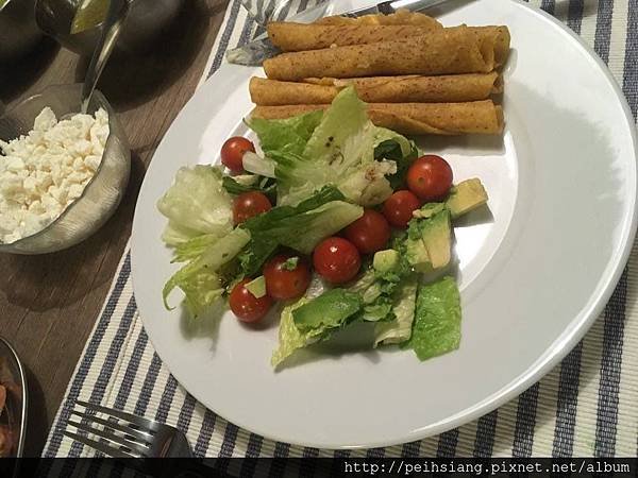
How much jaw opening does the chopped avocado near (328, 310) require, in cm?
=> 1.7 centimeters.
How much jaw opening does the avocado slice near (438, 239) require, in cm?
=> 1.4 centimeters.
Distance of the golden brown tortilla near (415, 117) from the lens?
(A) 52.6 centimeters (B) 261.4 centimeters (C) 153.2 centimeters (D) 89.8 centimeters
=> (A) 52.6 centimeters
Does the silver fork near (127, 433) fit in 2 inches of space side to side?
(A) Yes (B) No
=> (A) Yes
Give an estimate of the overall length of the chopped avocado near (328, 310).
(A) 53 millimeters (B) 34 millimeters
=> (B) 34 millimeters
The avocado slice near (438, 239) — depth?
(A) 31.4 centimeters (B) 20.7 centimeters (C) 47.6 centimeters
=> (C) 47.6 centimeters
